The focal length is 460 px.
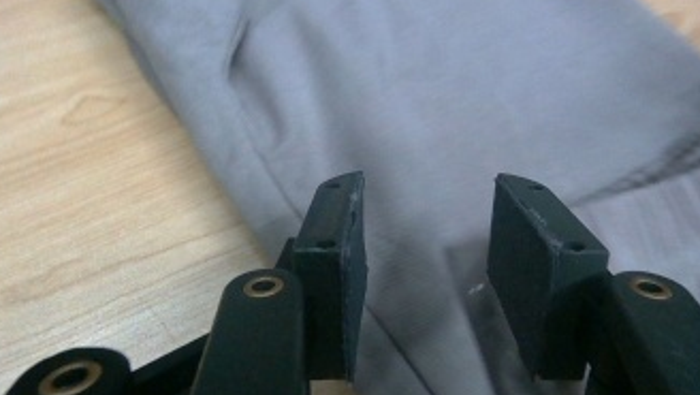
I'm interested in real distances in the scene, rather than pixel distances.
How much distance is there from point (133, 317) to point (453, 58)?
15.0 cm

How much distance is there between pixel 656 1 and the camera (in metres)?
0.233

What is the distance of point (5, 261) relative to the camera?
0.469ft

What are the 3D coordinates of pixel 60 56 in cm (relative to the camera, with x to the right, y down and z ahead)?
(-10.9, -5.3, 18.4)

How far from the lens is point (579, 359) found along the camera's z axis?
76 millimetres

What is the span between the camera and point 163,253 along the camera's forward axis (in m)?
0.147

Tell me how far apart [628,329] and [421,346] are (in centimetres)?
6.3

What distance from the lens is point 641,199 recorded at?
5.97 inches

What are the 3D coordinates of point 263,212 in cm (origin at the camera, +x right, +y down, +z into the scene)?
(-2.7, 0.5, 15.0)

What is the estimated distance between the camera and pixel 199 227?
15.2 cm

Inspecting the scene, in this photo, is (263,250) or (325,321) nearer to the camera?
(325,321)

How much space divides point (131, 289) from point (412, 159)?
0.098m

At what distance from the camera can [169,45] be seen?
0.173 metres

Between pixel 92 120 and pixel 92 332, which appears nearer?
pixel 92 332

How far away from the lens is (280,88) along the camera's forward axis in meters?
0.173

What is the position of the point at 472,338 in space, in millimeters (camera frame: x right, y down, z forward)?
(32, 37, 118)

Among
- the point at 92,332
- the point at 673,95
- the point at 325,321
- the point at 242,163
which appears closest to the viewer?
the point at 325,321

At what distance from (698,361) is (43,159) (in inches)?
7.18

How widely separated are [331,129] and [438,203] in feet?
0.153

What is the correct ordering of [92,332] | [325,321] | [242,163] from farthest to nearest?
[242,163] → [92,332] → [325,321]

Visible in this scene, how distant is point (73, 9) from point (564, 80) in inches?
8.10

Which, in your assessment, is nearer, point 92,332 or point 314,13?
point 92,332

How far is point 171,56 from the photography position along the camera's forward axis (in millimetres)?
171
